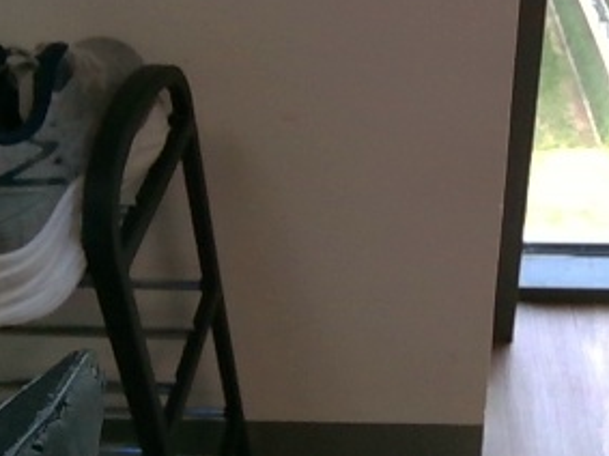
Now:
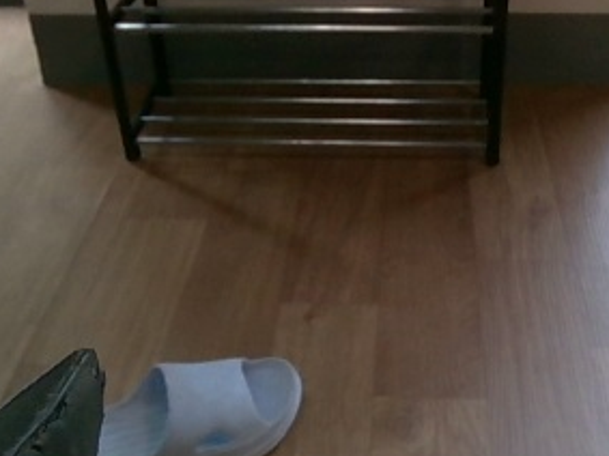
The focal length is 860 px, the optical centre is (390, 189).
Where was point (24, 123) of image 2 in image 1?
hidden
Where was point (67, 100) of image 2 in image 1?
hidden
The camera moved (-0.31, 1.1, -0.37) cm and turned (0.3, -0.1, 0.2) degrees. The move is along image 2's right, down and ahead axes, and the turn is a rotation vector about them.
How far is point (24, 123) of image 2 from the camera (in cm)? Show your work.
In image 1: hidden, so can't triangulate
Depth by eye ≈ 119.7 cm
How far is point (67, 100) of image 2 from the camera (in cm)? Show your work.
In image 1: hidden, so can't triangulate
Depth by eye ≈ 126.1 cm
